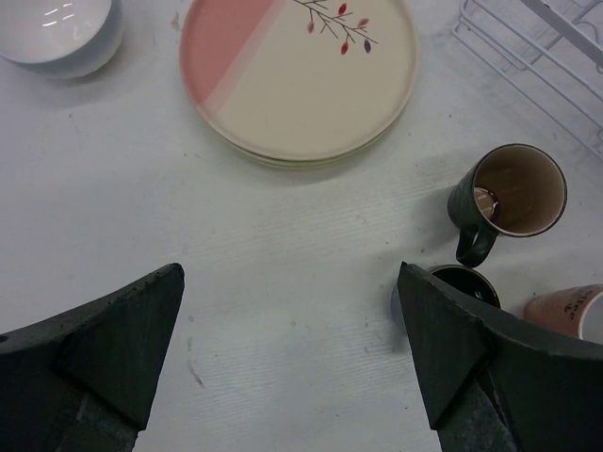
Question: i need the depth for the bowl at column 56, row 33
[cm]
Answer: I'd say 34.0 cm.

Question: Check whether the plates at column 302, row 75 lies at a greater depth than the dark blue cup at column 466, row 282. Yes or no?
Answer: Yes

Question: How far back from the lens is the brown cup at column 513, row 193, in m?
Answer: Looks like 0.309 m.

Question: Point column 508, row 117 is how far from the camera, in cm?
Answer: 35.0 cm from the camera.

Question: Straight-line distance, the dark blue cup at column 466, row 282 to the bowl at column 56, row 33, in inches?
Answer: approx 16.6 in

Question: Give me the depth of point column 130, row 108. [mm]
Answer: Around 357 mm.

